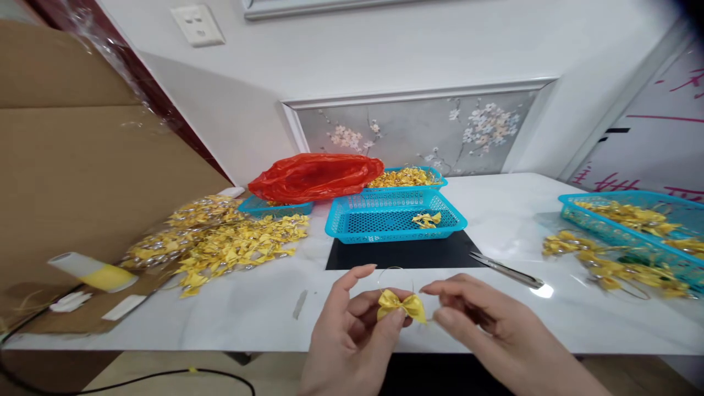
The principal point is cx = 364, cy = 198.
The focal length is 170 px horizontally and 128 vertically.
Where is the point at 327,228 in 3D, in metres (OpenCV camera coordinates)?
(-0.075, 0.081, 0.355)

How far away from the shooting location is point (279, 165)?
482 millimetres

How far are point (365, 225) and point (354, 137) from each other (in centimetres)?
39.9

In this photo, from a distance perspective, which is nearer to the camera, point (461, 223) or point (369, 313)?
point (369, 313)

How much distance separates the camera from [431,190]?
491mm

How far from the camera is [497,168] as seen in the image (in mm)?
664

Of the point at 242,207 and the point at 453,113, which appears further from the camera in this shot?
the point at 453,113

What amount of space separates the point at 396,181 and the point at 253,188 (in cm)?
41.2

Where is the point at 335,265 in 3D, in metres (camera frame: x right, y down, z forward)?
(-0.056, 0.169, 0.334)

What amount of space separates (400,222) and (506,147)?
538mm

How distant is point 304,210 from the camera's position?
49.8 cm

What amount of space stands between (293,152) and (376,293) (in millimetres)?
629

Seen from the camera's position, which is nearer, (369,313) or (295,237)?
(369,313)

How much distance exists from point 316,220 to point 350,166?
23.5cm

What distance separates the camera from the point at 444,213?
1.334 feet

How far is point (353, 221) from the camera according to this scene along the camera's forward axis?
17.97 inches

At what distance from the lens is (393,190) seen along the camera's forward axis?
515 mm

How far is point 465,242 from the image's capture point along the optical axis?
0.36 meters

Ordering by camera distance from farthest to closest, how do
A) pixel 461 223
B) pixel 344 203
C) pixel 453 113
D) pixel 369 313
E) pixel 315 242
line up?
pixel 453 113 → pixel 344 203 → pixel 315 242 → pixel 461 223 → pixel 369 313

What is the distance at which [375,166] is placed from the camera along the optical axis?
19.68 inches

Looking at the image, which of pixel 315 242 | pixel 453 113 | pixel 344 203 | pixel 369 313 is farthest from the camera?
pixel 453 113

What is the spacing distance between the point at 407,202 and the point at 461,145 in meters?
0.36

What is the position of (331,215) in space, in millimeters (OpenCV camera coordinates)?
(-74, 51, 398)
